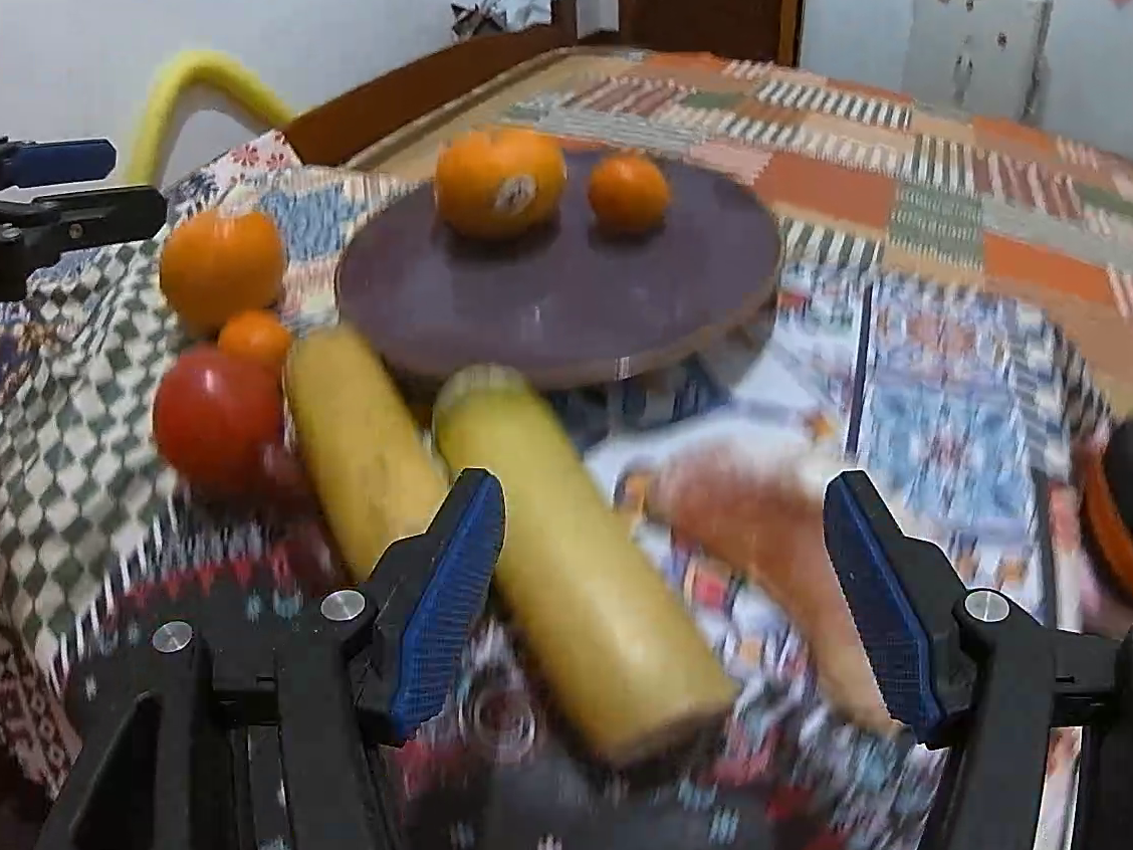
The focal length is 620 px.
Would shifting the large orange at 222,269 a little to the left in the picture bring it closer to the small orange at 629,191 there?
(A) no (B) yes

(A) no

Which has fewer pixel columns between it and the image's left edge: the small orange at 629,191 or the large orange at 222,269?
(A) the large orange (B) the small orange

(A) the large orange

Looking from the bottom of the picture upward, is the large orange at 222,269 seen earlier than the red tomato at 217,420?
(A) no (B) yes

(A) no

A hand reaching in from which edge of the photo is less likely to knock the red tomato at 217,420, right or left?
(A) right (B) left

(A) right

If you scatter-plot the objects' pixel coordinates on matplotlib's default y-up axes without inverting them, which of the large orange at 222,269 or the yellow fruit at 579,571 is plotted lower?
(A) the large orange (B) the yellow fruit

(A) the large orange

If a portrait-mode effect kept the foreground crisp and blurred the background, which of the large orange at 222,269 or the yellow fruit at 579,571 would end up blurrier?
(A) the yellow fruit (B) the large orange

(B) the large orange

